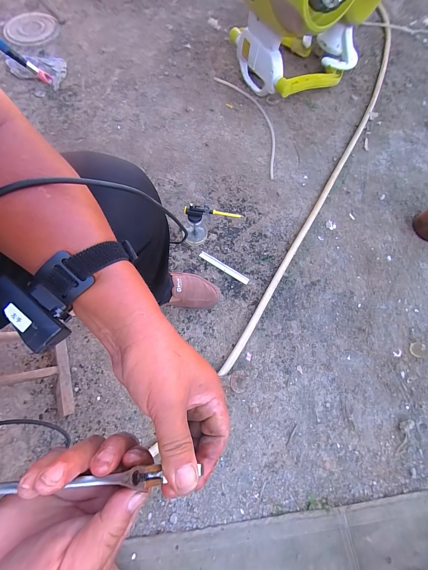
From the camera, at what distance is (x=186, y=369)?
0.198 metres

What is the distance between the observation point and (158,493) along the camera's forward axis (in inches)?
22.17

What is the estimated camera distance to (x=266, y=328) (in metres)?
0.708

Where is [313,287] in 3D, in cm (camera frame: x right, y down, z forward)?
(30.2, 0.8, 74.4)

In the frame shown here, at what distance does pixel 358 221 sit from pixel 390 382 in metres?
0.489

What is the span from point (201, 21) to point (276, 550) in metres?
2.086

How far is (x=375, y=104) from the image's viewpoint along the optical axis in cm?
90.6

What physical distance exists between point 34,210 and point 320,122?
1.049 meters

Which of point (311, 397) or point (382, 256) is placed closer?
point (311, 397)

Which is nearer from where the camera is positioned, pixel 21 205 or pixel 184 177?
pixel 21 205

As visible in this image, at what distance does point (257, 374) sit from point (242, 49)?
121.8 cm

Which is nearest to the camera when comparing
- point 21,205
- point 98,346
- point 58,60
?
point 21,205

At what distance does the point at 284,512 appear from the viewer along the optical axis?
21.78 inches

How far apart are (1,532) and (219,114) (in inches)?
47.38

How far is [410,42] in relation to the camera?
93.4 centimetres

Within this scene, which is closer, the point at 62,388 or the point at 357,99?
the point at 62,388

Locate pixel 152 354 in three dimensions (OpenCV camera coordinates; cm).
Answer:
(-4.8, 5.5, 19.4)

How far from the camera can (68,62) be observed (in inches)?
45.49

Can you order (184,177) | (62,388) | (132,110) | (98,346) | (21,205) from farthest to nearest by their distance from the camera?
1. (132,110)
2. (184,177)
3. (98,346)
4. (62,388)
5. (21,205)

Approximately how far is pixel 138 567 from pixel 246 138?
1248 mm

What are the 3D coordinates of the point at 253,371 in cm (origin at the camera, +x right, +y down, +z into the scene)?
(10.7, 23.5, 66.9)

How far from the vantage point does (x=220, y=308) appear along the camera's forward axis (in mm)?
730

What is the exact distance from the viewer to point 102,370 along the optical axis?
0.663 metres
